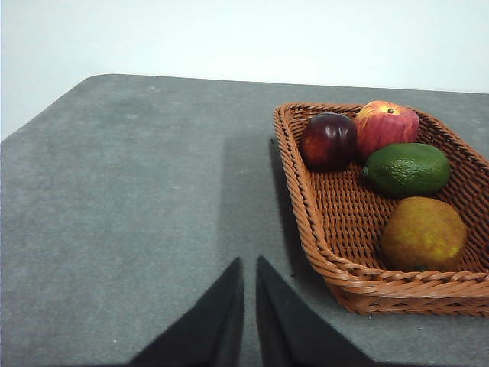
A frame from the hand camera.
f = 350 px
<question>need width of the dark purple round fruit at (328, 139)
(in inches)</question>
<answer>approximately 2.4 in</answer>
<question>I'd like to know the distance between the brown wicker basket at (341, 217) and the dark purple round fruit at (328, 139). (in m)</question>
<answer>approximately 0.088 m</answer>
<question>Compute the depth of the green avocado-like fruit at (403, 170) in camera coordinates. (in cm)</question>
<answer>approximately 33.2 cm</answer>
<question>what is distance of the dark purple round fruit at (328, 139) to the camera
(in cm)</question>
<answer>approximately 36.5 cm</answer>
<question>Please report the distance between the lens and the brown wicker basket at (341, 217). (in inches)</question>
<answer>approximately 12.9 in</answer>
